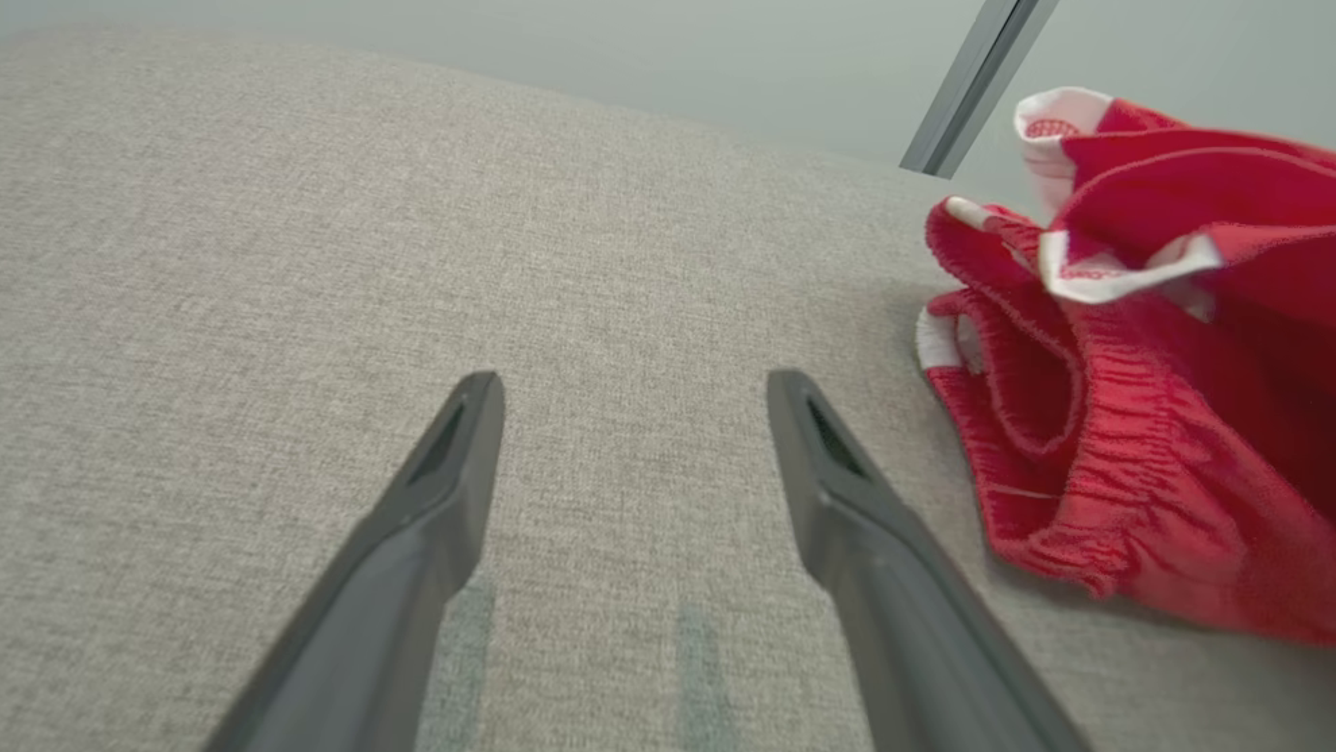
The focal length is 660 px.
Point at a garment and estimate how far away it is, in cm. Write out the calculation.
Pixel: (1212, 351)
Edges: (1176, 615), (1319, 149)
Size in pixels = sqrt((1319 - 1176)^2 + (615 - 149)^2) = 487 px
Physical size ≈ 10.9 cm
Depth = focal length * physical size / size in pixels = 660 * 10.9 / 487 = 14.8 cm
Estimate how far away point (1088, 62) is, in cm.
62.6
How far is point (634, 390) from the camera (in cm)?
19.2
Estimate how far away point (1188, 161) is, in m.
0.14
